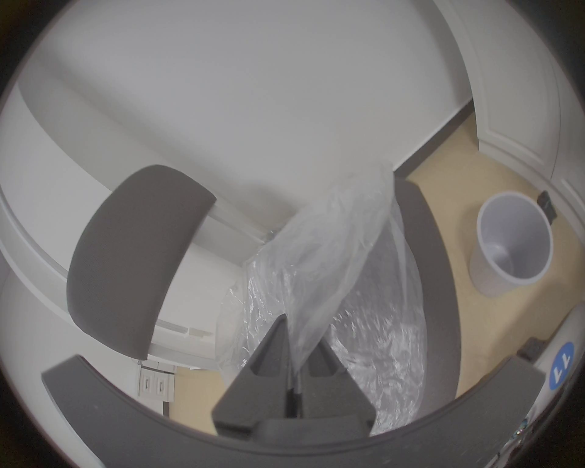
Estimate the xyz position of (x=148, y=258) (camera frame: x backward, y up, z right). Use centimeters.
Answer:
(-22.2, -4.3, -25.8)

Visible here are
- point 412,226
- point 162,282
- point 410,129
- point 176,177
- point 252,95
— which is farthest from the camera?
point 410,129

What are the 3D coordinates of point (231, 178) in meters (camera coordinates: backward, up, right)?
(-0.533, 0.206, -0.217)

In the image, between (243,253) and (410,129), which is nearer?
(243,253)

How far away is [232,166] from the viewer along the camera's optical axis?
0.508 meters

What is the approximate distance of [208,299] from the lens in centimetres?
50.0

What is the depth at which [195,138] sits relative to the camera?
0.416m

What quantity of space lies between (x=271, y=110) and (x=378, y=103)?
0.408m

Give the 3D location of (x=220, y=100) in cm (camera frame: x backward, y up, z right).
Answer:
(-36.5, 41.1, -21.7)

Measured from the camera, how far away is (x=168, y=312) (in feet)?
1.742

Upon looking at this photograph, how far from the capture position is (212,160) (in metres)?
0.477

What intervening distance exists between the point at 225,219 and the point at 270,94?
41.1cm

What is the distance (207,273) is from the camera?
0.405m

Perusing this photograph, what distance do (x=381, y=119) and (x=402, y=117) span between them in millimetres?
126

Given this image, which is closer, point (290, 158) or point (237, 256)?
point (237, 256)

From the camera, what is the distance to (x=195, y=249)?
0.349 meters

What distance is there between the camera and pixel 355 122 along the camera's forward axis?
1.589 ft

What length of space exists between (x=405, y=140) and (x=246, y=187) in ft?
2.401

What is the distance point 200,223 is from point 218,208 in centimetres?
6.8

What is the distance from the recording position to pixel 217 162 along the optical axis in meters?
0.486

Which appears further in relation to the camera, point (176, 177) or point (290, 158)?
point (290, 158)

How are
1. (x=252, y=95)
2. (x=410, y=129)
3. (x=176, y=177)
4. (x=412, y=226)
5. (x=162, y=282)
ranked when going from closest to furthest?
(x=412, y=226)
(x=162, y=282)
(x=176, y=177)
(x=252, y=95)
(x=410, y=129)

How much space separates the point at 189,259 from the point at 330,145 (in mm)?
595
